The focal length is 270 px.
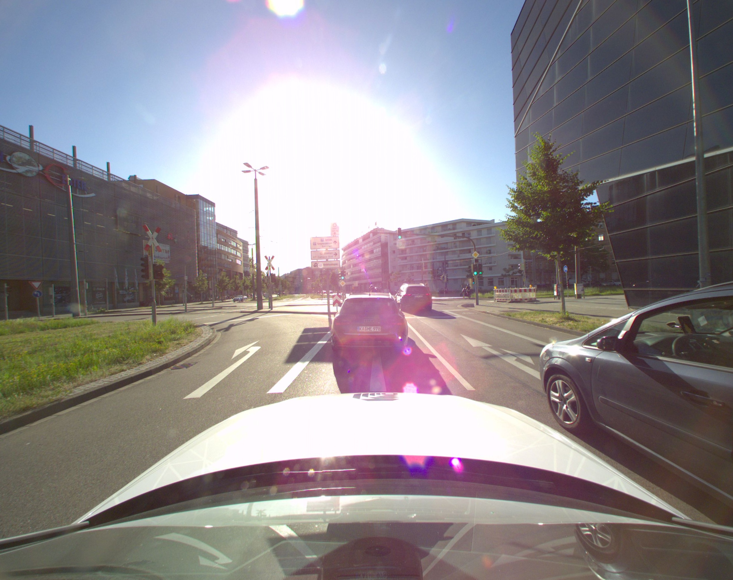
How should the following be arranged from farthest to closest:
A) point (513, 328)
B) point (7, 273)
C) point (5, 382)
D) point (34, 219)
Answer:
point (34, 219) → point (7, 273) → point (513, 328) → point (5, 382)

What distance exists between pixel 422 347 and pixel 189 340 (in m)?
7.40

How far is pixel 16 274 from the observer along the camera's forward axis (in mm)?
34943

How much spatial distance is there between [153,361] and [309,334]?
4.23m

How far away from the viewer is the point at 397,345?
601 centimetres

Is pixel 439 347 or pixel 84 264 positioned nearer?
pixel 439 347

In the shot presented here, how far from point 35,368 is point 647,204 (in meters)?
20.1

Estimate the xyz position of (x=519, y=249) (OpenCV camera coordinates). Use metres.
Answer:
(6.48, -1.66, 12.00)

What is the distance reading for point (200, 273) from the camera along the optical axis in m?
59.5

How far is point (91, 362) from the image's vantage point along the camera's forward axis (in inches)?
237

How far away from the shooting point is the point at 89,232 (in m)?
44.5

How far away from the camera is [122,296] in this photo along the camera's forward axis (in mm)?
50012

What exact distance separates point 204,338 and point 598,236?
14.2 m

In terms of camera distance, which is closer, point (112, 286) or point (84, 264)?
point (84, 264)

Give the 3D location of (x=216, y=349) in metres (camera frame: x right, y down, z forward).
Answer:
(-4.44, 1.73, 7.84)

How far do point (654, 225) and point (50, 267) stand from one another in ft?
208

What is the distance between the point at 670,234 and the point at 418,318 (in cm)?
1065

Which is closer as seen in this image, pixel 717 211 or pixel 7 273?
pixel 717 211

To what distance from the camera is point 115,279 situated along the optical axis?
46.1 m

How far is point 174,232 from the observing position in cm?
6493

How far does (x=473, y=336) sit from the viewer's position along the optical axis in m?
8.52

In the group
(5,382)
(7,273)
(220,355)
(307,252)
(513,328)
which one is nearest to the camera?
(5,382)

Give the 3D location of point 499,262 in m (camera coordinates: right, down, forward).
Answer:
(35.68, -7.25, 76.62)
